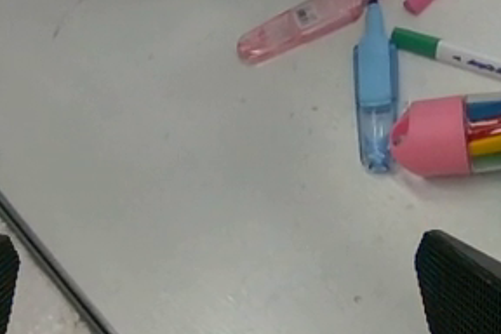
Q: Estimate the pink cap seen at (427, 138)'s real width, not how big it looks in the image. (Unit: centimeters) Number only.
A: 3.7
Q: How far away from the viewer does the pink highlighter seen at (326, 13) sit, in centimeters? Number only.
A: 44.3
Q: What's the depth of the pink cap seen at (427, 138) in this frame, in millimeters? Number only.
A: 356
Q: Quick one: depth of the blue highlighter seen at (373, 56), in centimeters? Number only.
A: 41.6
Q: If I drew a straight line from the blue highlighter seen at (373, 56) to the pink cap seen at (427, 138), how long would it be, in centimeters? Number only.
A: 8.0
